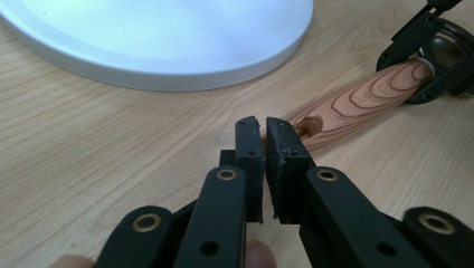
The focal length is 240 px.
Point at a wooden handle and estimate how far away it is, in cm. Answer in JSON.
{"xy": [359, 103], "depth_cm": 12.5}
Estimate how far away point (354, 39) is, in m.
0.182
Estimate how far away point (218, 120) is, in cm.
12.1
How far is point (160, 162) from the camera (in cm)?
10.5
